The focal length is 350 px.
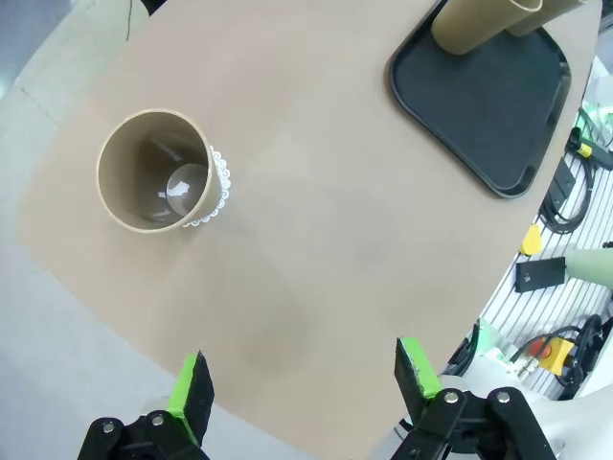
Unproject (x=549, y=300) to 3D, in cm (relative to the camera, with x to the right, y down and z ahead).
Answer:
(52.9, 14.3, 61.6)

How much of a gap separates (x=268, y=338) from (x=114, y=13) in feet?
5.113

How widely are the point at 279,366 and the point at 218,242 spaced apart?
0.162m

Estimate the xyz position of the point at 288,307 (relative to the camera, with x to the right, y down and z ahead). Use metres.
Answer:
(-0.020, 0.083, 0.393)

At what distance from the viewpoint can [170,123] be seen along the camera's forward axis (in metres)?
0.237

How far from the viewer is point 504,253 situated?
0.433 m

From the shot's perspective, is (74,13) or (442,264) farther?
(74,13)

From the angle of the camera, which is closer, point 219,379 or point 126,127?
point 126,127

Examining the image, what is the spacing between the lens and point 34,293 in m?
1.145

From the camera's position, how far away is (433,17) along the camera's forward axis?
398mm

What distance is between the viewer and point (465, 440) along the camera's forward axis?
90mm

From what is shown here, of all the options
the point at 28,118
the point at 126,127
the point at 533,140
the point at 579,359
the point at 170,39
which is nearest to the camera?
the point at 126,127

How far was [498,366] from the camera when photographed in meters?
0.509

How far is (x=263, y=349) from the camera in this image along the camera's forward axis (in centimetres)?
39.1

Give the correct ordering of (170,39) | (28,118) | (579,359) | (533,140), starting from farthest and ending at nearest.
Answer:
(28,118), (579,359), (533,140), (170,39)

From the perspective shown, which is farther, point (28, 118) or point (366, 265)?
point (28, 118)

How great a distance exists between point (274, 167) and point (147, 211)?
0.151 m

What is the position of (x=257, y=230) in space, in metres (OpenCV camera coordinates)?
(-0.054, -0.005, 0.386)

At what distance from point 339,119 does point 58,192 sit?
35.7 cm

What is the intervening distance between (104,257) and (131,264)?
0.037 meters

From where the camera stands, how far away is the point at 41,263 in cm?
35.0

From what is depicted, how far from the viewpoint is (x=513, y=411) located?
3.24 inches

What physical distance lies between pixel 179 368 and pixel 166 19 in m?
0.437
